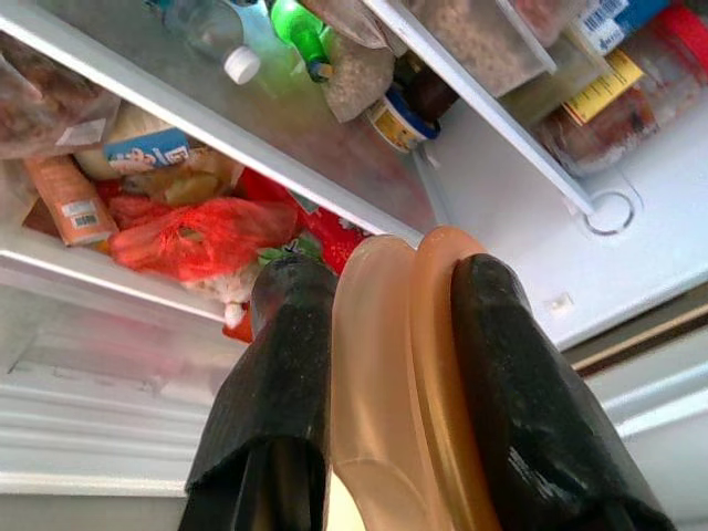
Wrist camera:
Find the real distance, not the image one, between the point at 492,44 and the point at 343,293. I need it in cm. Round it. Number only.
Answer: 30
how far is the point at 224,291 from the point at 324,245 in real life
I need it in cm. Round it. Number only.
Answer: 12
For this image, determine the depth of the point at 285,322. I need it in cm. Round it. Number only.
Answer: 7
